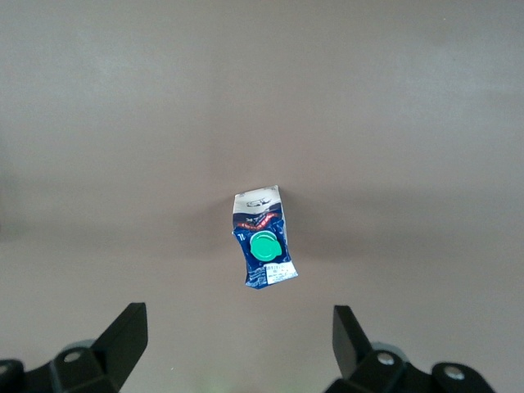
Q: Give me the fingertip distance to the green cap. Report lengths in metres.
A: around 0.192 m
